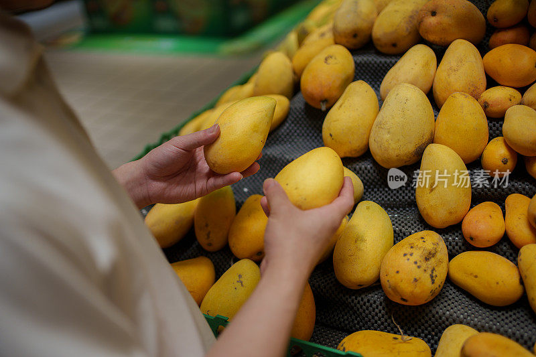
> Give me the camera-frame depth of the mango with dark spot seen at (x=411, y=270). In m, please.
0.639 meters.
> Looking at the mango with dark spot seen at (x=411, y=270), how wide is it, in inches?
3.1 inches.
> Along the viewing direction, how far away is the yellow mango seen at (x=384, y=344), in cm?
63.8 centimeters.
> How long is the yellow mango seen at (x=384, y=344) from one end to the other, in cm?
10.7 centimeters.
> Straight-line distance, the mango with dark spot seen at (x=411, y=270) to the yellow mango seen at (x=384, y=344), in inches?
3.7 inches.
